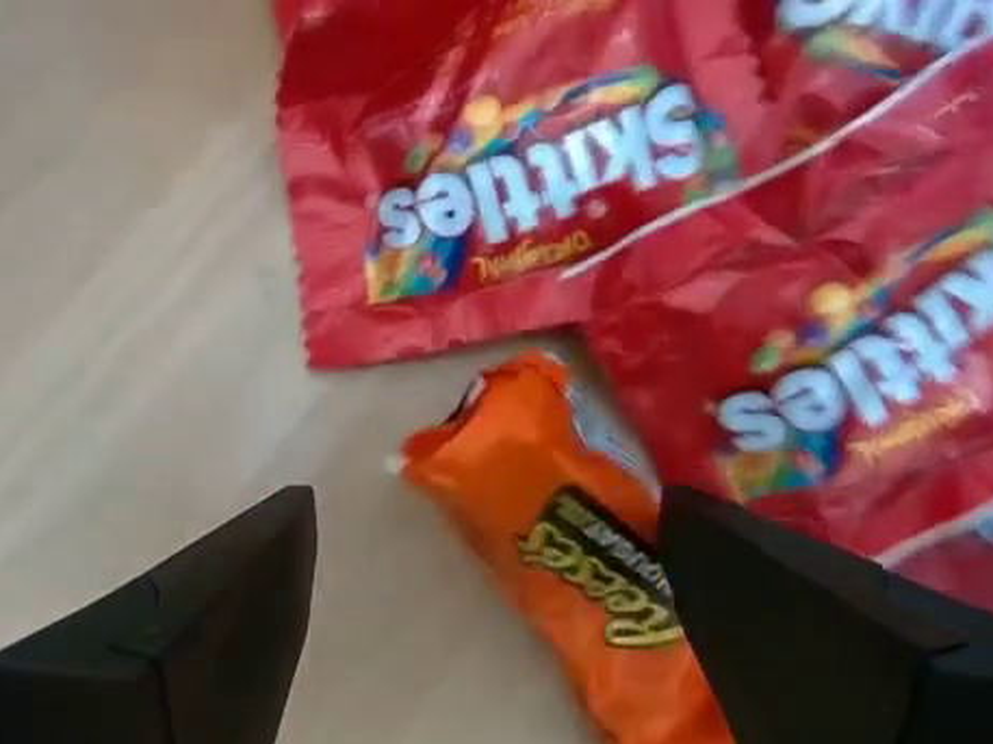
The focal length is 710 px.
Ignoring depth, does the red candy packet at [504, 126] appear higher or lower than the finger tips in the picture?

The red candy packet at [504, 126] is higher in the picture.

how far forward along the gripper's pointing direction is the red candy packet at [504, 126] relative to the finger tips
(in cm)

Close to 2.9cm.

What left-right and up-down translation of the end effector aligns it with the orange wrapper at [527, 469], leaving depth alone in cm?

The offset is 0.6cm right and 1.0cm up.

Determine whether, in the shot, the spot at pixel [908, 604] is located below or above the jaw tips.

The spot at pixel [908, 604] appears below the jaw tips in the shot.

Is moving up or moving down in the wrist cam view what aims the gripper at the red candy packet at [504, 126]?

Go up to aim at the red candy packet at [504, 126].

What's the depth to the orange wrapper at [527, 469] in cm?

I'd say 10.5cm.

